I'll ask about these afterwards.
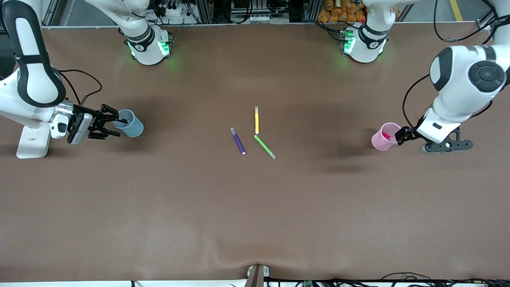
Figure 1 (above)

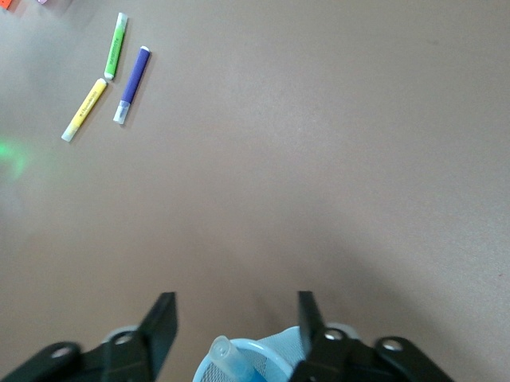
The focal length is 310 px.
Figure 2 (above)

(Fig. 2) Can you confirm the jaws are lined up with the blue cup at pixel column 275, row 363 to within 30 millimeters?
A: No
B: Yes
A
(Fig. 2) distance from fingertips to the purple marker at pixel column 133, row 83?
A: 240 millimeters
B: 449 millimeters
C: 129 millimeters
B
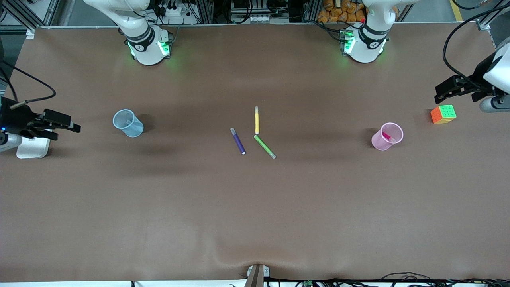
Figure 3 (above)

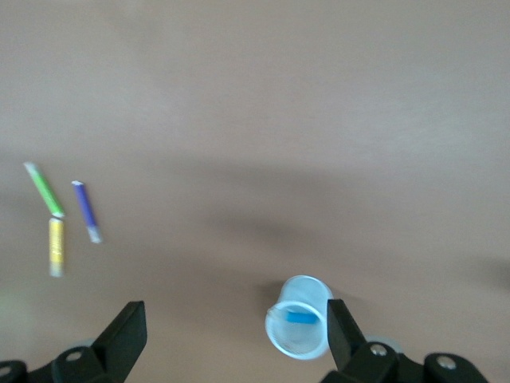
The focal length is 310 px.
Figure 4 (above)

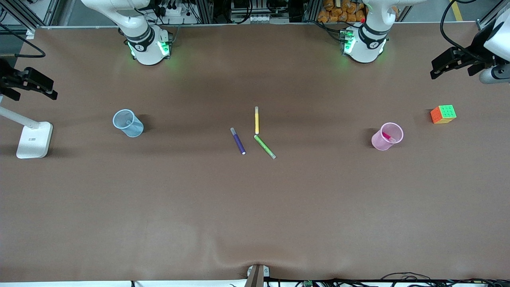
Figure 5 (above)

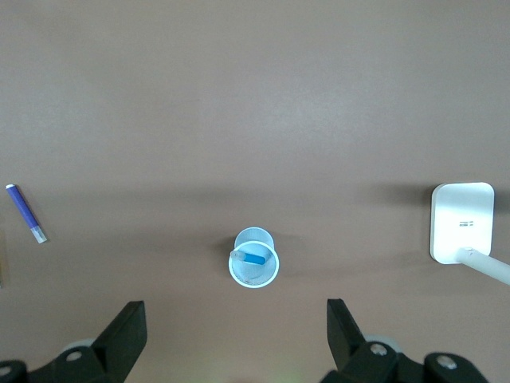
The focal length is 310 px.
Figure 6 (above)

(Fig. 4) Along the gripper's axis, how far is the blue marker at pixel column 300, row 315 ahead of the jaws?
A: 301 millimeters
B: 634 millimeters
A
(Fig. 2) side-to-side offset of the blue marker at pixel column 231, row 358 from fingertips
left: 5 millimeters
